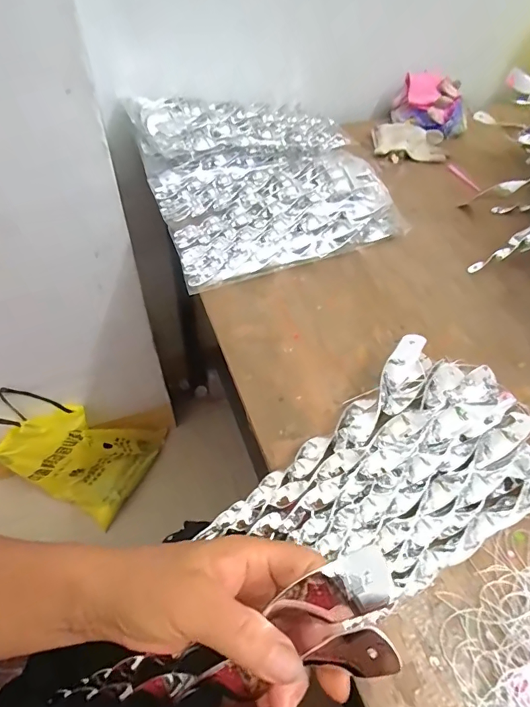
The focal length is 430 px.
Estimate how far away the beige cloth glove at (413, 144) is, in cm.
75.0
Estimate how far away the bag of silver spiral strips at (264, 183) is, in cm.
60.4
